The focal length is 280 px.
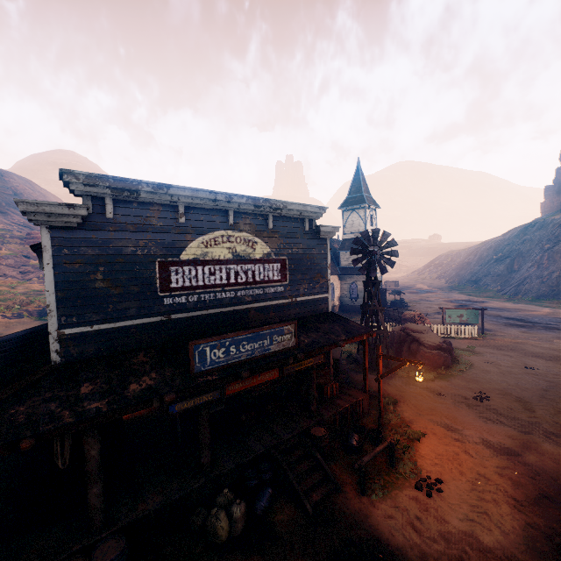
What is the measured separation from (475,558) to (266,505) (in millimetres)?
4764

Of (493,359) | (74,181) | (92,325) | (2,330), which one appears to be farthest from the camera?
(2,330)

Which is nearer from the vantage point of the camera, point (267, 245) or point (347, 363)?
point (267, 245)

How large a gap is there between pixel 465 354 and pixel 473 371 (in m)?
2.94

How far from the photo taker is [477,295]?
157 feet

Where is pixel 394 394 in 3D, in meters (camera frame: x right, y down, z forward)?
(5.48, 5.43, 13.43)

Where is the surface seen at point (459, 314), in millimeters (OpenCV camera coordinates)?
(15337, 2888, 24000)

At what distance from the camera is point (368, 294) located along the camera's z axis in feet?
54.7

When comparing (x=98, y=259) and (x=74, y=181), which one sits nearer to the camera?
(x=74, y=181)

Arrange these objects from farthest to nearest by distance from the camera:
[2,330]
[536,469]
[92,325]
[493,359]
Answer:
[2,330], [493,359], [536,469], [92,325]

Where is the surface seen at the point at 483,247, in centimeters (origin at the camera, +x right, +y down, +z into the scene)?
(4784, -775, 6612)

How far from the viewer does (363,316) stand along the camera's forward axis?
17672 millimetres

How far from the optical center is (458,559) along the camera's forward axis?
611cm

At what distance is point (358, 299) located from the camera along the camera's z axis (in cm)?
3550

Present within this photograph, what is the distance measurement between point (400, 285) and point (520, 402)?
5825cm

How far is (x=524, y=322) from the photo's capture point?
27656 mm

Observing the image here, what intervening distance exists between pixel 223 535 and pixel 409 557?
13.8ft

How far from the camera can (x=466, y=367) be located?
16.7m

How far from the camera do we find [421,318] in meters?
23.2

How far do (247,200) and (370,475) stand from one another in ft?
31.5

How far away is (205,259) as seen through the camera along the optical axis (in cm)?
918

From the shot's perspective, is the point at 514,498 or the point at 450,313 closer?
the point at 514,498

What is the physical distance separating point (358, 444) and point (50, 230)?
1118 centimetres
